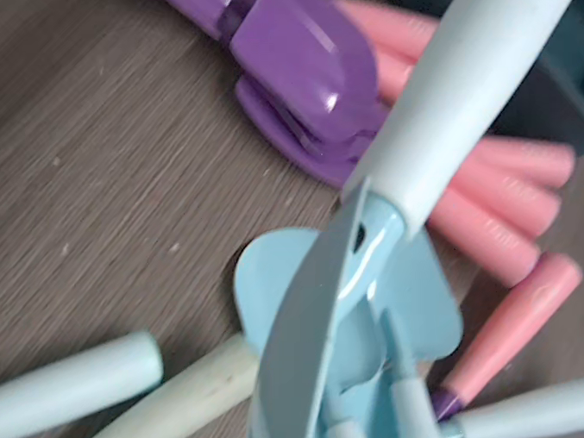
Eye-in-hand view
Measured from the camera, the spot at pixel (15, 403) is 21cm away.
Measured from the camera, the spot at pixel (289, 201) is 33cm away.
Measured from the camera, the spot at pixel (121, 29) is 32cm away.
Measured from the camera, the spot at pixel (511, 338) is 33cm away.
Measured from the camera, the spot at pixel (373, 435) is 28cm away.
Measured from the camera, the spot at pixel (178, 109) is 32cm away.
